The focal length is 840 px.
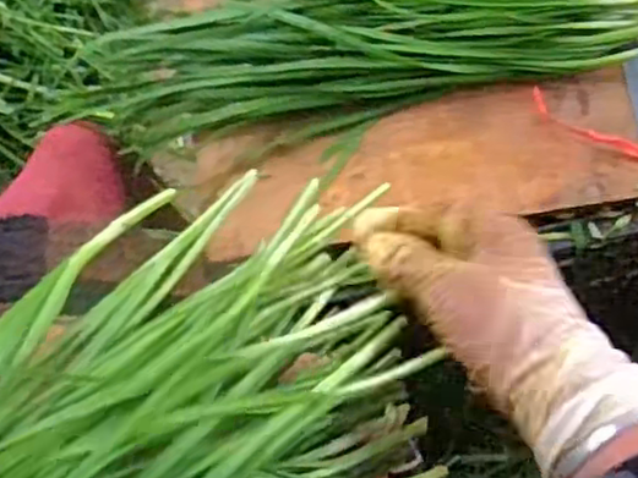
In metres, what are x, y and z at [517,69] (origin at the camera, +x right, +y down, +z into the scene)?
(0.141, -0.121, 0.590)

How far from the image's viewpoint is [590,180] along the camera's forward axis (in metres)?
0.566

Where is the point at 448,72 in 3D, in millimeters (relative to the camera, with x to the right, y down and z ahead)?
(92, -118, 588)

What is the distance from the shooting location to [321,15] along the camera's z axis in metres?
0.596

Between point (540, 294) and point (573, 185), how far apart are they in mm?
229

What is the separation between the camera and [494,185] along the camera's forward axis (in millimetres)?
570

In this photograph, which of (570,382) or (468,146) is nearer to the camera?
(570,382)

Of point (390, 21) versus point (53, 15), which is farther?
point (53, 15)

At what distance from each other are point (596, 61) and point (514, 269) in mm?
289

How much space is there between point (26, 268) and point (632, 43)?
43.2cm

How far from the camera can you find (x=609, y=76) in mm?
595

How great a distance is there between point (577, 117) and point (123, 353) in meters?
0.375

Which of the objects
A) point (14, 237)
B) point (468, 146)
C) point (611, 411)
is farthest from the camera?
point (468, 146)

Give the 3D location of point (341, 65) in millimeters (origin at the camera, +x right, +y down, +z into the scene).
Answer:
(16, -124, 594)

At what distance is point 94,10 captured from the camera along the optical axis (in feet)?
2.974

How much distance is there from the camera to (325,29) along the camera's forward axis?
0.594 metres

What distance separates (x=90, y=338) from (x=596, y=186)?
353 mm

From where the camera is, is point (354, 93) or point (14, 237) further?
point (354, 93)

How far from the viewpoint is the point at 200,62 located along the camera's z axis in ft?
2.014

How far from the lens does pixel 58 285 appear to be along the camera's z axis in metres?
0.380

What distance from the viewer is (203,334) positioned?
0.372m

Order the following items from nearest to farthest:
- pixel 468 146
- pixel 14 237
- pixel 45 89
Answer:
pixel 14 237 < pixel 468 146 < pixel 45 89

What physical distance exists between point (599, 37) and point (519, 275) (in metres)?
0.293
